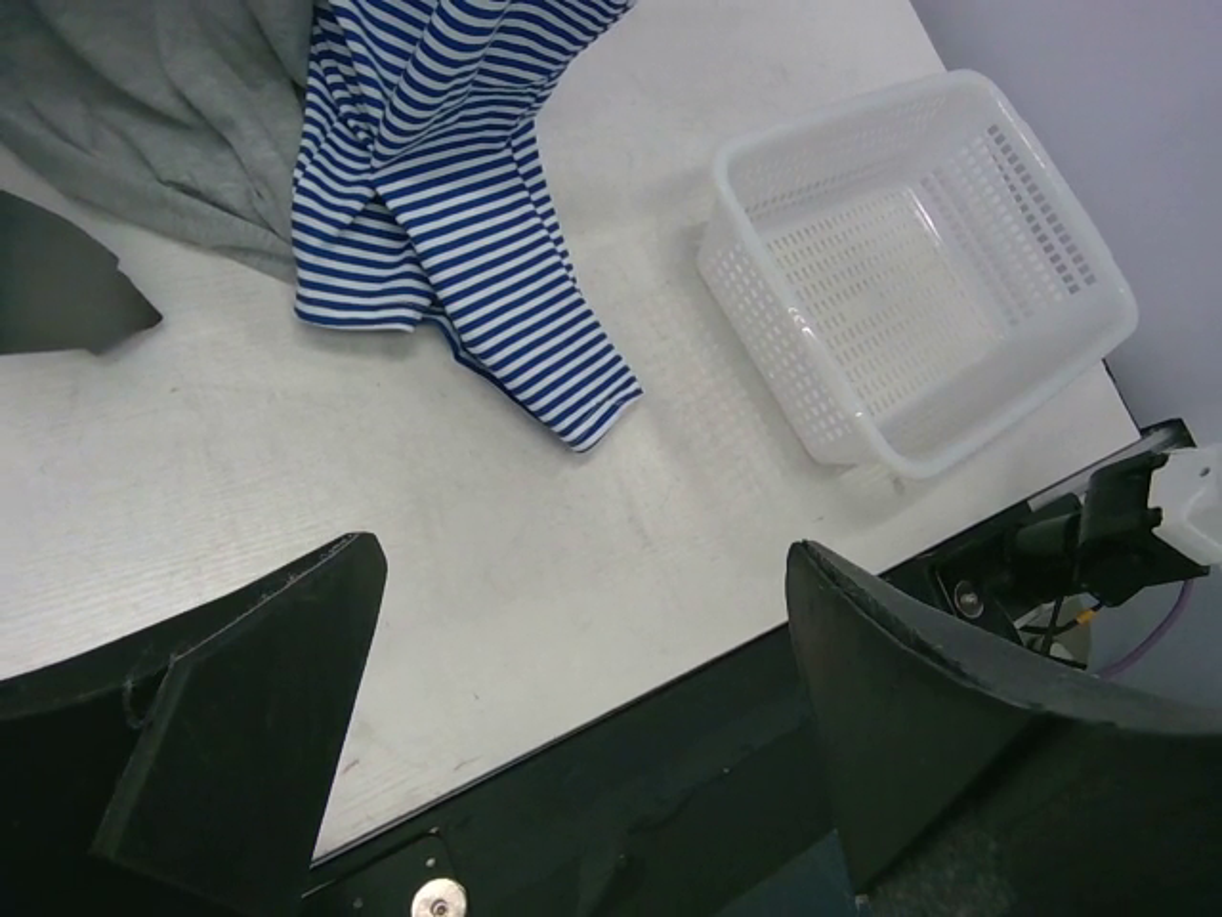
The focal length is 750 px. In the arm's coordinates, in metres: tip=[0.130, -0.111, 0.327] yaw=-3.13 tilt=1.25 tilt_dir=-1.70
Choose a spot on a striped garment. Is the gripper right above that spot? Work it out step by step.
Striped garment: at (422, 201)
Where the gripper would land: (391, 665)
Gap right in the image ≈ -0.019 m (as if seen from straight overhead; perspective puts the point's pixel right of the landing spot)
Gap up in the image ≈ 0.254 m
Image right, in the arm's axes = (cos(yaw), sin(yaw)) = (cos(-3.13), sin(-3.13)) = (-1.000, -0.012)
Image up, in the arm's axes = (-sin(yaw), cos(yaw)) = (0.012, -1.000)
Move = gap right · image right + gap up · image up = -0.019 · (-1.000, -0.012) + 0.254 · (0.012, -1.000) = (0.022, -0.254) m
Goal = tip + move = (0.130, -0.111) + (0.022, -0.254) = (0.152, -0.365) m
Distance to move = √(0.022² + (-0.254)²) = 0.255 m
Lined up (within 0.02 m)? 0.255 ≥ 0.02, so no
